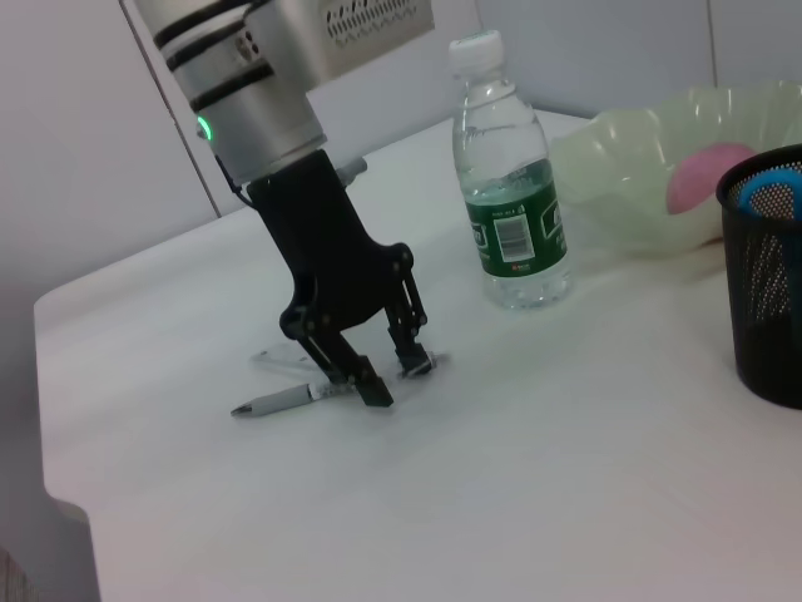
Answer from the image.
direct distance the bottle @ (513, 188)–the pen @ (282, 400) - 201 millimetres.
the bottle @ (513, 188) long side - 179 millimetres.
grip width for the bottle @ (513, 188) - 58 millimetres.
